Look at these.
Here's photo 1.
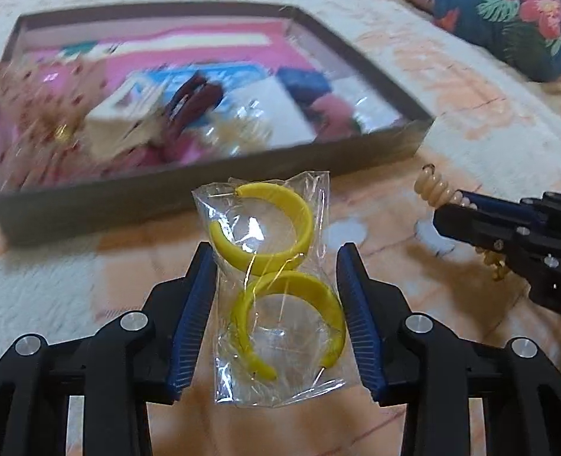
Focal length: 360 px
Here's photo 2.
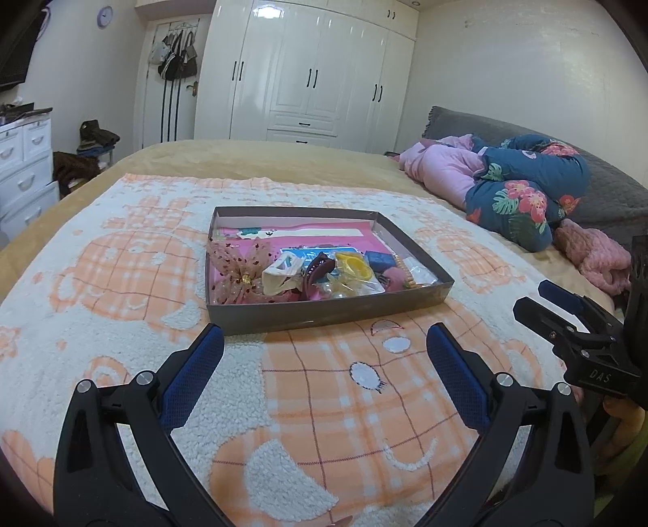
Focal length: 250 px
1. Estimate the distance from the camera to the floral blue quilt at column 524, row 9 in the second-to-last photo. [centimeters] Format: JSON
{"result_cm": 50.5}
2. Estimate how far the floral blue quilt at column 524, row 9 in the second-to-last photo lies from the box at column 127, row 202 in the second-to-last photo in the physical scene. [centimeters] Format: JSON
{"result_cm": 77.1}
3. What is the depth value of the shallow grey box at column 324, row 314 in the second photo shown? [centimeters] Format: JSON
{"result_cm": 24.3}
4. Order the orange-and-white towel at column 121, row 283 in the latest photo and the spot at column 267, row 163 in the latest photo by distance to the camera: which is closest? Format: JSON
{"result": "orange-and-white towel at column 121, row 283 in the latest photo"}
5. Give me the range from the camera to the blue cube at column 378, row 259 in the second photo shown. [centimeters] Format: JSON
{"result_cm": 34.1}
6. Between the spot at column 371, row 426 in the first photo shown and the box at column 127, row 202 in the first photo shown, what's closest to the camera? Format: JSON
{"result": "spot at column 371, row 426 in the first photo shown"}
